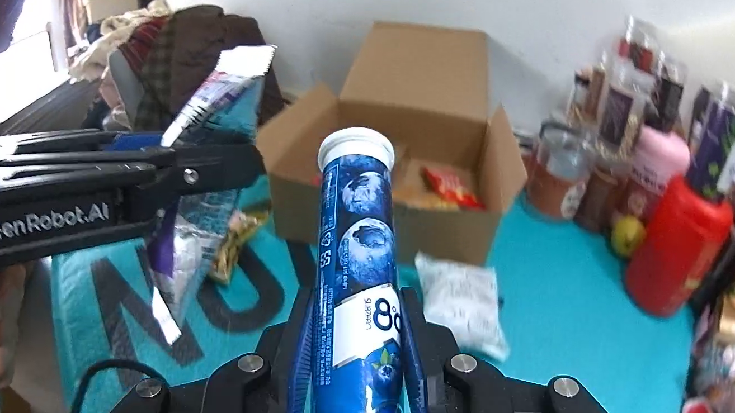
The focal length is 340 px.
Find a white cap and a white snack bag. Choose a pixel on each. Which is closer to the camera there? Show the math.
White cap: at (356, 140), depth ≈ 13.7 cm
White snack bag: at (458, 292), depth ≈ 27.5 cm
Depths: 13.7 < 27.5
Answer: white cap
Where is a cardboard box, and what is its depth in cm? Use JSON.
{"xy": [418, 82], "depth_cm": 52.1}
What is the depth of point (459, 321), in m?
0.26
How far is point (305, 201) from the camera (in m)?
0.34
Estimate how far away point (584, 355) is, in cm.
25.8
